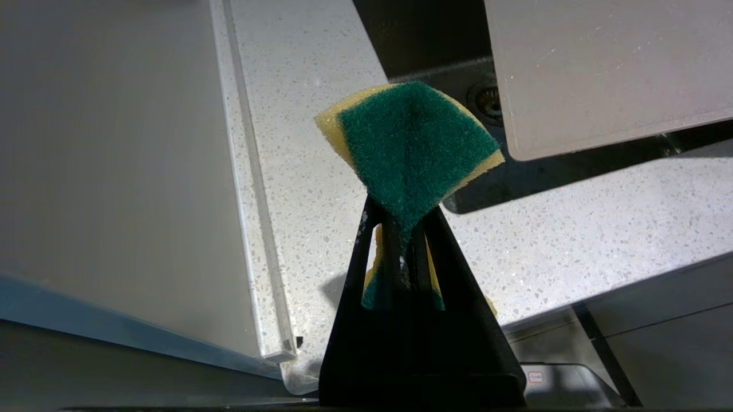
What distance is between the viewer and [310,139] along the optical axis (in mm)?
377

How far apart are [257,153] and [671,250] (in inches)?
14.78

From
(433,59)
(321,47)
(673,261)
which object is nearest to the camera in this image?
(673,261)

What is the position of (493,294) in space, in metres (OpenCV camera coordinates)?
(0.100, 0.066, 0.294)

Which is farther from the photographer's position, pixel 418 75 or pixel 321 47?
pixel 418 75

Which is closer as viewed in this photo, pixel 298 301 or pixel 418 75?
pixel 298 301

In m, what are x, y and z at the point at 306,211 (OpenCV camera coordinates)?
(-0.056, 0.000, 0.339)

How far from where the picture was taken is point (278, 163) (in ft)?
1.196

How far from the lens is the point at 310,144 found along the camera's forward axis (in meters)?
0.374

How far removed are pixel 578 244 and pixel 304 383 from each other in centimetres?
24.6

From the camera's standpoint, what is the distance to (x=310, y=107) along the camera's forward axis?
397 mm

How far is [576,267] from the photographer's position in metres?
0.299

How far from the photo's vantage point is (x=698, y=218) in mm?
312

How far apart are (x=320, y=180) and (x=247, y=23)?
0.260 metres

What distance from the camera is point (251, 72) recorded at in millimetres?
426

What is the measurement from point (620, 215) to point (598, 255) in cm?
4.5

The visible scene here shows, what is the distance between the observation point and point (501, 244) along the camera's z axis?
0.310m

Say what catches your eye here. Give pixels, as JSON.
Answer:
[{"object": "sponge", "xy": [410, 145]}]
